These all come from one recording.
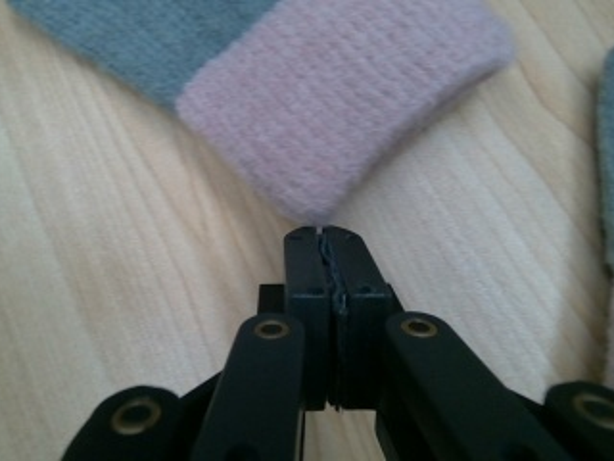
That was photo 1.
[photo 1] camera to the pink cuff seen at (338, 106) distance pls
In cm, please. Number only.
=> 11.2
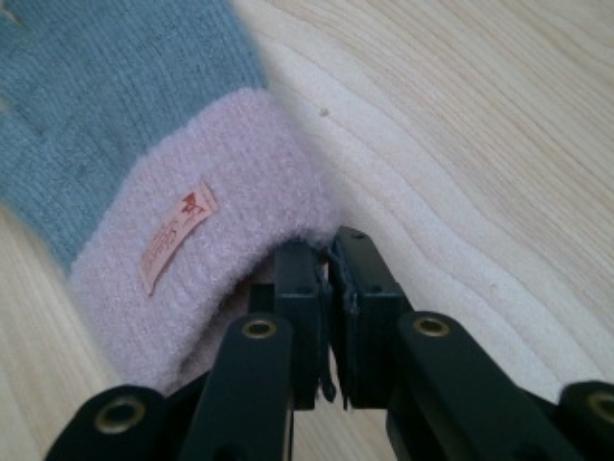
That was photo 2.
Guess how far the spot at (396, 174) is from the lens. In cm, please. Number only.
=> 16.3
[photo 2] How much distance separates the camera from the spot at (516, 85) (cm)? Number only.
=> 17.6
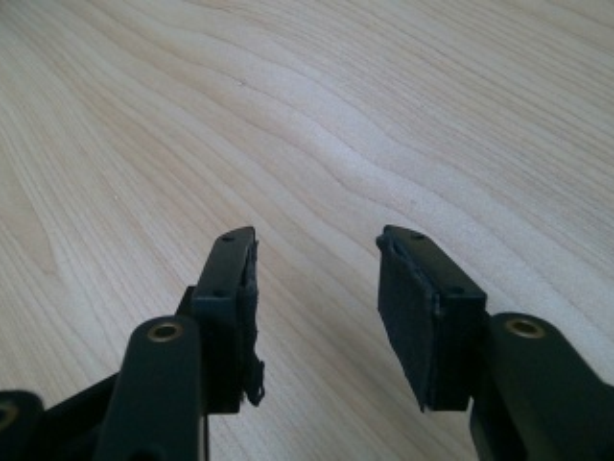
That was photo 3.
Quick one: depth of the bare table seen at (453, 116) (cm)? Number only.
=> 16.4
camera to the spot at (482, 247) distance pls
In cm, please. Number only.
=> 14.5
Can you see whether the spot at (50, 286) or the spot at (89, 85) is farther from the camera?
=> spot at (89, 85)
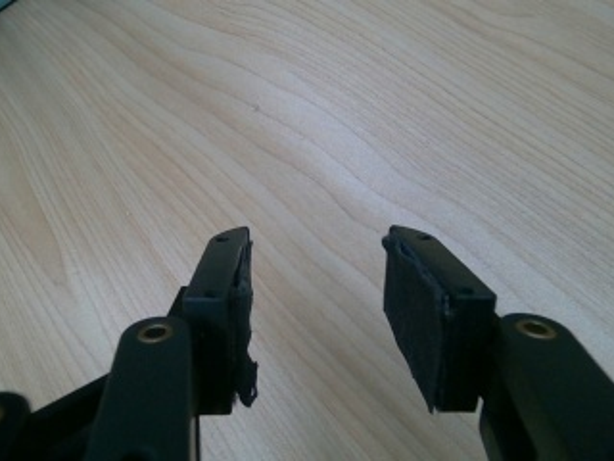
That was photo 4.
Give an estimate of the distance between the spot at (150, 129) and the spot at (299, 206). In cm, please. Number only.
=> 8.4
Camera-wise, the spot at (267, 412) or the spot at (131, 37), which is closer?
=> spot at (267, 412)
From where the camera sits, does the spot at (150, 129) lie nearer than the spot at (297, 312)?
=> No
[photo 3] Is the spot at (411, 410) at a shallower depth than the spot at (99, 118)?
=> Yes
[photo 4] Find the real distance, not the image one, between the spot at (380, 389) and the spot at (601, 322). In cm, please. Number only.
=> 7.6
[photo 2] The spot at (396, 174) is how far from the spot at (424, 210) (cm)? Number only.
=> 1.8
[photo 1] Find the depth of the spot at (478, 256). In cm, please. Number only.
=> 11.8
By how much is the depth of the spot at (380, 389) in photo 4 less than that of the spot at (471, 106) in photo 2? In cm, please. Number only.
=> 3.1
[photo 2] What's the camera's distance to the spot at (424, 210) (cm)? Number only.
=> 15.8
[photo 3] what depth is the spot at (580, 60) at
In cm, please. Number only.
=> 16.6
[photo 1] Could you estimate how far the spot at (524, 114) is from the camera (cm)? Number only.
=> 12.6
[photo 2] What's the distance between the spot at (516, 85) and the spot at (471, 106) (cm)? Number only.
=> 2.2
